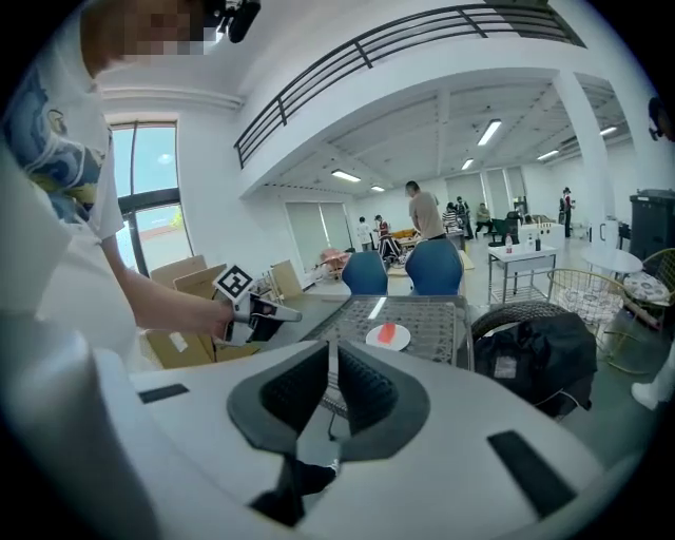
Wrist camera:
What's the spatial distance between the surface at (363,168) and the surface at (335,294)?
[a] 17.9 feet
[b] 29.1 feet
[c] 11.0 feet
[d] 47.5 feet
c
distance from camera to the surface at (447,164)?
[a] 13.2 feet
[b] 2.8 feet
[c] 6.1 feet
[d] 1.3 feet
a
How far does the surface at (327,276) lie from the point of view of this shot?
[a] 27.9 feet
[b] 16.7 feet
b
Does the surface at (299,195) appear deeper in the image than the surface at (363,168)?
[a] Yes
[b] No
a
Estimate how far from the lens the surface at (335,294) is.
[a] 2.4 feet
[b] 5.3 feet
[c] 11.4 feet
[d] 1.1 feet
c
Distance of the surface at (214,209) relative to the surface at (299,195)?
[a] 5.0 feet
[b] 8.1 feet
b
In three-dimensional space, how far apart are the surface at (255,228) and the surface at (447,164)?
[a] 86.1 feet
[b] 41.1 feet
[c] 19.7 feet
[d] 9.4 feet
c
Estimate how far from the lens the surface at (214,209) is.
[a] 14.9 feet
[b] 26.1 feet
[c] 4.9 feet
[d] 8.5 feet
d
